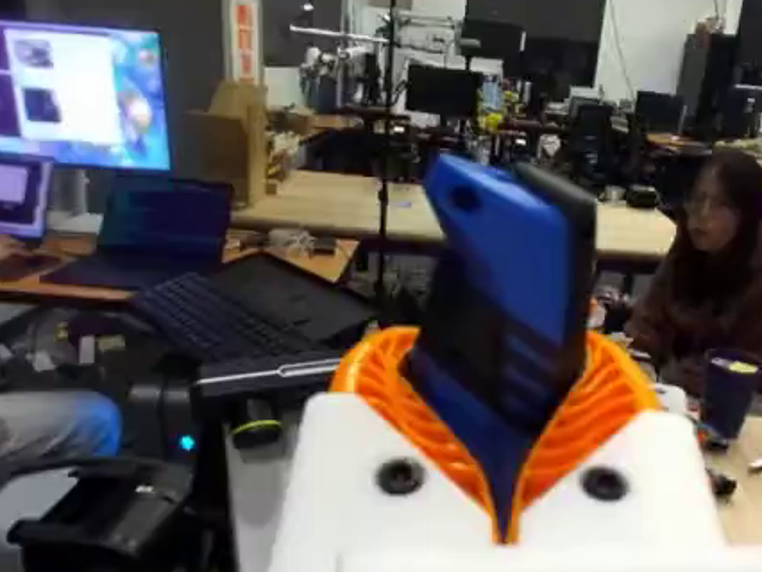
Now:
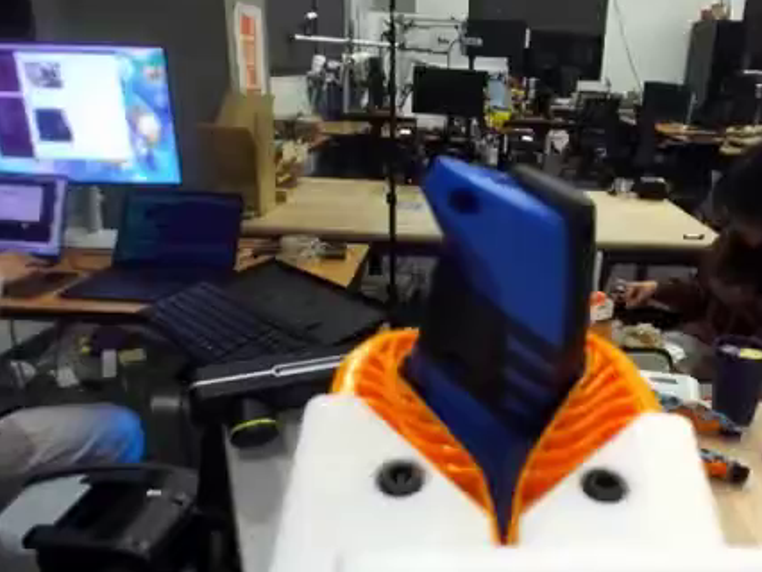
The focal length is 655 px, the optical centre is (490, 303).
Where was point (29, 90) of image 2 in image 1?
[18, 68]
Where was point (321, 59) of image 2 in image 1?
[315, 52]
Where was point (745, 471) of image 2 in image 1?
[731, 484]
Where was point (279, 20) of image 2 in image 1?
[275, 10]
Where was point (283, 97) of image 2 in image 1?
[276, 88]
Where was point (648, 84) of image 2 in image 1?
[641, 94]
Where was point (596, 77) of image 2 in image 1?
[590, 84]
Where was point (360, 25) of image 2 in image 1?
[356, 20]
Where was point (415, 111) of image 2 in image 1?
[409, 109]
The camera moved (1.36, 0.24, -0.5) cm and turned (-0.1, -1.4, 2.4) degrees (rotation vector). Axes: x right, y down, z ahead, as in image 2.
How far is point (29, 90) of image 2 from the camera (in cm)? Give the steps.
In image 1: (18, 68)
Lens distortion: small
Corrected for the turn = (18, 68) rotated by (0.1, 1.4, -2.4) degrees = (32, 90)
Shift in x = 32 - 29 = 3 px, too small to triangulate
Depth ~ 173.7 cm
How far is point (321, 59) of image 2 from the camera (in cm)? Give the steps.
In image 1: (315, 52)
Lens distortion: small
Corrected for the turn = (315, 52) rotated by (0.1, 1.4, -2.4) degrees = (322, 59)
Shift in x = 322 - 321 = 1 px, too small to triangulate
Depth ~ 472.2 cm
